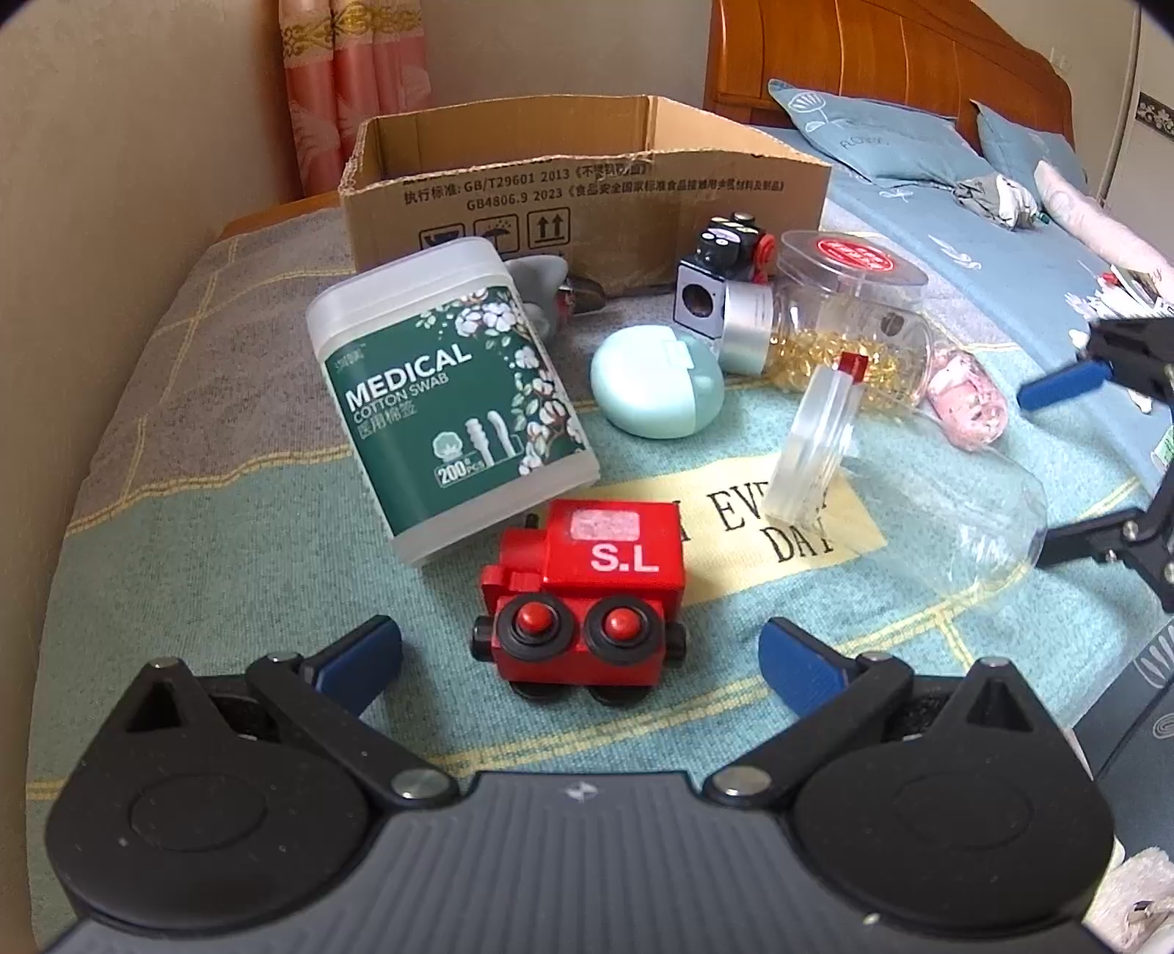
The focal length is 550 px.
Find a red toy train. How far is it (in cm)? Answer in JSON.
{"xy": [580, 594], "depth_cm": 13.2}
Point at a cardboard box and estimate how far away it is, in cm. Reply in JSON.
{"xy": [609, 183], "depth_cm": 21.7}
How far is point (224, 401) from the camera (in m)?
0.21
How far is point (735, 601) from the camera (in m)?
0.16
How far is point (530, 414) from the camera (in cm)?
14.2
